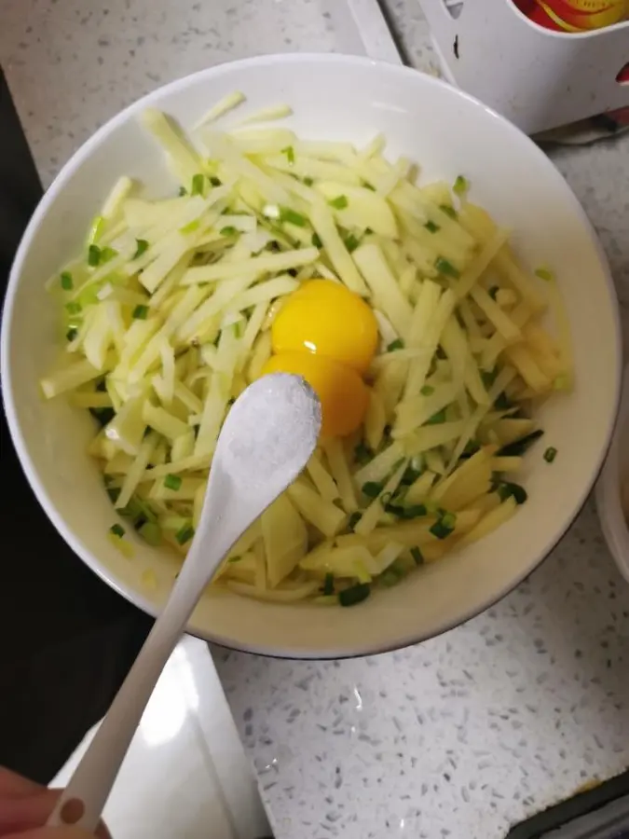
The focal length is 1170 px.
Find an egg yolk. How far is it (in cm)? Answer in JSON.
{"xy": [328, 389], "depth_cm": 37.3}
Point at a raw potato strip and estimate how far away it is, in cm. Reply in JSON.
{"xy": [335, 248], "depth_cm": 39.2}
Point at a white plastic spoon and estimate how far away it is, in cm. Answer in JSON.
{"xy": [226, 515], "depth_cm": 32.7}
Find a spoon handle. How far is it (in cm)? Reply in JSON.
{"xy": [130, 704], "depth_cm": 30.1}
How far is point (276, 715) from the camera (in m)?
0.379
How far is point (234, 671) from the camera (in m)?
0.381
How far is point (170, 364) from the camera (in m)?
0.374
